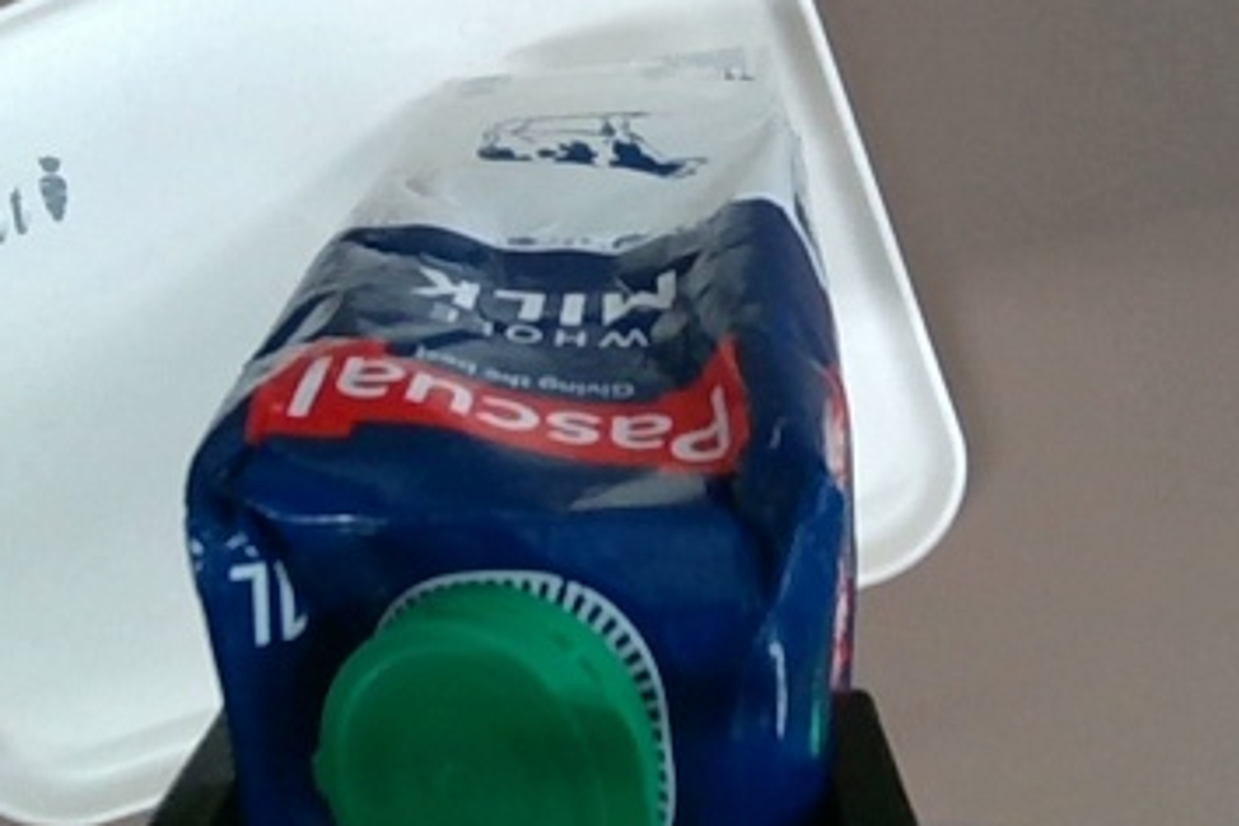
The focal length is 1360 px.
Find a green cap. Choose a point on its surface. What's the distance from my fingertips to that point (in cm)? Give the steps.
Where the fingertips would meet: pixel (549, 747), depth ≈ 16.4 cm
Green cap: pixel (484, 764), depth ≈ 12.3 cm
Ahead = object depth - fingertip depth = 12.3 - 16.4 = -4.1 cm
Right of the fingertips ≈ -0.3 cm
Down from the fingertips ≈ -1.3 cm
Distance = sqrt(ahead^2 + right^2 + down^2) = sqrt((-4.1)^2 + (-0.3)^2 + (-1.3)^2) = 4.3 cm
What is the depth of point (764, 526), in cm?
13.2
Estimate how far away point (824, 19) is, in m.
0.328
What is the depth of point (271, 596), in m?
0.130
